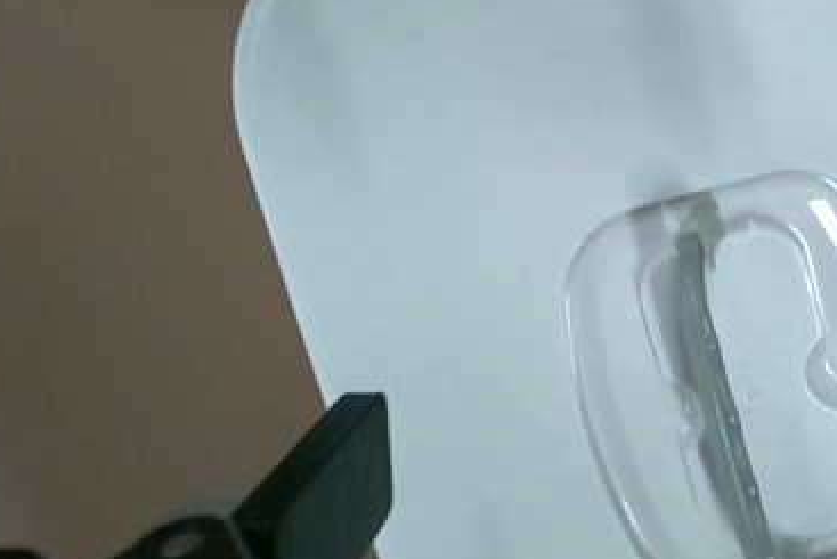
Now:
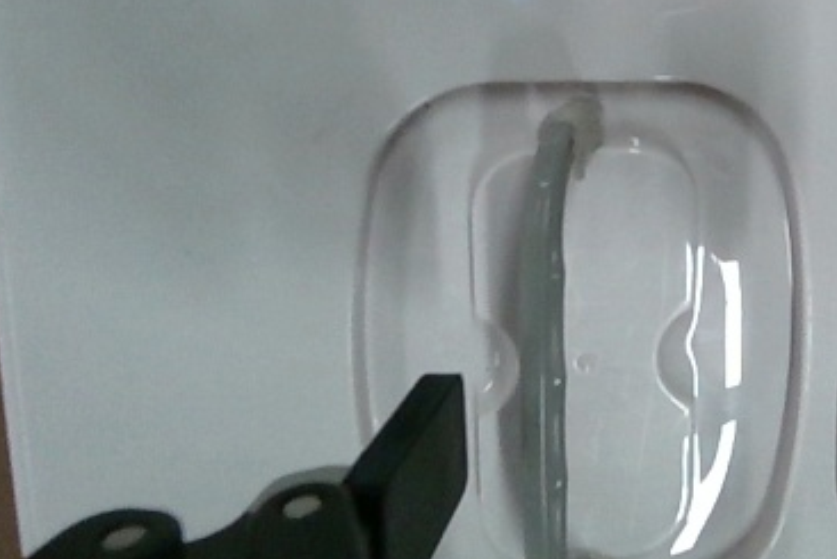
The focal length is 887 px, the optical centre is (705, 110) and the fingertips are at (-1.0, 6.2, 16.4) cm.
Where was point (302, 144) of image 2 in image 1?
[512, 286]
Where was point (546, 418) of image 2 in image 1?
[730, 445]
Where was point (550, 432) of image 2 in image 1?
[736, 454]
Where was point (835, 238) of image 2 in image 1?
out of view
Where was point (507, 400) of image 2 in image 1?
[701, 436]
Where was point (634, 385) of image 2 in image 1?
[795, 404]
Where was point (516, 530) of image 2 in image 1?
[731, 530]
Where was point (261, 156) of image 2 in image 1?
[486, 301]
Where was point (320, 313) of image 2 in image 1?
[553, 402]
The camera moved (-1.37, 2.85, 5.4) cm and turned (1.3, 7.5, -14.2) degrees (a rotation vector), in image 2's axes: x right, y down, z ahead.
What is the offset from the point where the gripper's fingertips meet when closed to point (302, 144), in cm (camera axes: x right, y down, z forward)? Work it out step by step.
Match in image 1: (512, 286)
Lens distortion: small
Corrected for the turn = (512, 286) rotated by (-1.3, -7.5, 14.2) degrees = (344, 245)
Disparity in y = 245 - 144 = 101 px
Pixels from centre = 245 - 110 = 135 px
Depth = (focal length × move down - pixels from centre × move ahead) / disparity = (887 × 2.85 - 135 × 5.4) / 101 = (2527.95 - 729) / 101 = 1798.95 / 101 = 17.8 cm
Right of the camera = (x - centre x) × depth / focal length = (302 - 705) × 17.8 / 887 = -8.1 cm
Down from the camera = (y - centre y) × depth / focal length = (144 - 110) × 17.8 / 887 = 0.7 cm
From the fingertips = (right, down, depth) - fingertips = (-8.1, 0.7, 17.8) - (-1.0, 6.2, 16.4) = (-7.1, -5.5, 1.4) cm
Would the fingertips close on that exact spot? no
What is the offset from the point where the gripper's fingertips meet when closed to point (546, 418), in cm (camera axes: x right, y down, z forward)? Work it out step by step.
Match in image 1: (730, 445)
Lens distortion: small
Corrected for the turn = (730, 445) rotated by (-1.3, -7.5, 14.2) degrees = (527, 453)
Disparity in y = 453 - 418 = 35 px
Pixels from centre = 453 - 110 = 343 px
Depth = (focal length × move down - pixels from centre × move ahead) / disparity = (887 × 2.85 - 343 × 5.4) / 35 = (2527.95 - 1852.2) / 35 = 675.75 / 35 = 19.3 cm
Right of the camera = (x - centre x) × depth / focal length = (546 - 705) × 19.3 / 887 = -3.5 cm
Down from the camera = (y - centre y) × depth / focal length = (418 - 110) × 19.3 / 887 = 6.7 cm
From the fingertips = (right, down, depth) - fingertips = (-3.5, 6.7, 19.3) - (-1.0, 6.2, 16.4) = (-2.5, 0.5, 2.9) cm
Would the fingertips close on that exact spot? no
